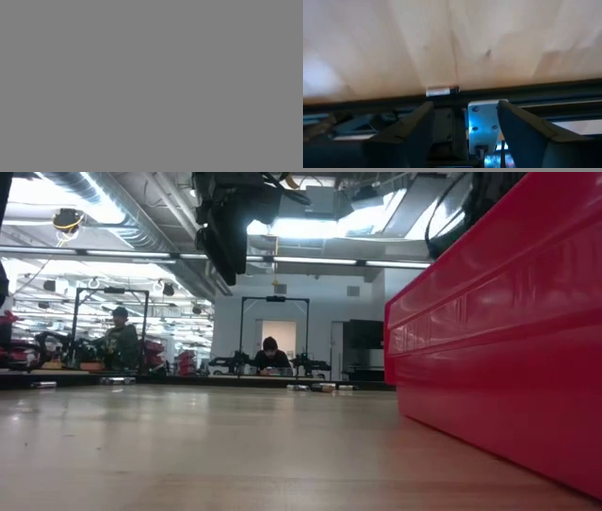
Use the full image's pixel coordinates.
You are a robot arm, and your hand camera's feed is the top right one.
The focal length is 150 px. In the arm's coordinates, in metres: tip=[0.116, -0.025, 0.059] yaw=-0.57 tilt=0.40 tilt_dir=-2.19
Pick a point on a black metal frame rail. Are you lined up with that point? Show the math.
Black metal frame rail: pixel (546, 91)
Where the gripper would land: (463, 54)
Offset right in the picture ~ 0.109 m
Offset up in the picture ~ -0.053 m
Picture right, in the arm's axes = (cos(yaw), sin(yaw)) = (cos(-0.57), sin(-0.57)) = (0.842, -0.540)
Picture up, in the arm's axes = (-sin(yaw), cos(yaw)) = (0.540, 0.842)
Move = offset right * picture right + offset up * picture up = 0.109 * (0.842, -0.540) + (-0.053) * (0.540, 0.842) = (0.063, -0.103) m
New position = tip + move = (0.116, -0.025) + (0.063, -0.103) = (0.179, -0.128) m
Length of the move = sqrt(0.063**2 + (-0.103)**2) = 0.121 m
Lined up (within 0.02 m)? 0.121 >= 0.02, so no
